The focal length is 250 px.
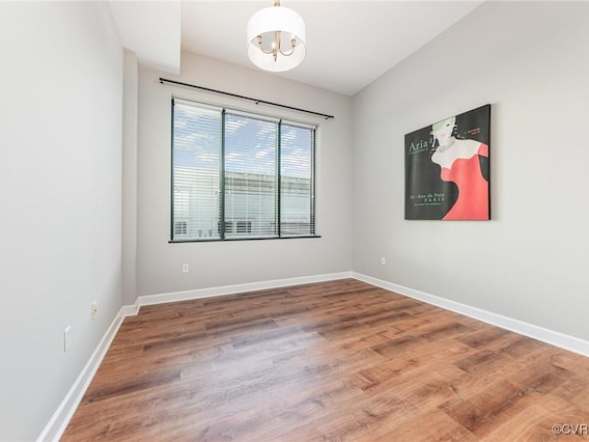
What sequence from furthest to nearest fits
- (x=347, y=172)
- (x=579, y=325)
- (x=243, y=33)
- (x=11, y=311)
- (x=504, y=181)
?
(x=347, y=172)
(x=243, y=33)
(x=504, y=181)
(x=579, y=325)
(x=11, y=311)

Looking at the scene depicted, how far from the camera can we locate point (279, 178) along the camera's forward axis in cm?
404

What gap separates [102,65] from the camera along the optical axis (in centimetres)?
193

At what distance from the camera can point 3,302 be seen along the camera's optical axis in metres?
0.86

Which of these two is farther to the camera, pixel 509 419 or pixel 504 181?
pixel 504 181

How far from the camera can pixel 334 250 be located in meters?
4.42

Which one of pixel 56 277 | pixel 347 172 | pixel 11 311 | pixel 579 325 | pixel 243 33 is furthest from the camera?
pixel 347 172

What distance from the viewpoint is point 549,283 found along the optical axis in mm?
2279

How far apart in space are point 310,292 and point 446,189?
7.17ft

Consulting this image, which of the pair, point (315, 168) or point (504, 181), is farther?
point (315, 168)

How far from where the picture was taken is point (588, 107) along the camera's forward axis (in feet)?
6.78

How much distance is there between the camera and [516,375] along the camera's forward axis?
179 cm

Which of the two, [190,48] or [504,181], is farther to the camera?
[190,48]

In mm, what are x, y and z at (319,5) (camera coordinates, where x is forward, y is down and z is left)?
(2626, -2234, -254)

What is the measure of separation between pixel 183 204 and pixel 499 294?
375cm

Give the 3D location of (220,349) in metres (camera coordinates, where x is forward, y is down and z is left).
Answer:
(2.04, 1.05, 0.62)

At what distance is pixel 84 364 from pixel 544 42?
439 centimetres

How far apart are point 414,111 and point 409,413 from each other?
339 cm

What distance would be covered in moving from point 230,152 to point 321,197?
1.67m

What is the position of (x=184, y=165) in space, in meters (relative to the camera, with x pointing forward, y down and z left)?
(3.34, -0.75, 1.50)

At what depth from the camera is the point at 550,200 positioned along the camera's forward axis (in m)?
2.25

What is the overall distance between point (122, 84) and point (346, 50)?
2765 mm

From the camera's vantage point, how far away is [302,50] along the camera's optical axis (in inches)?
76.4
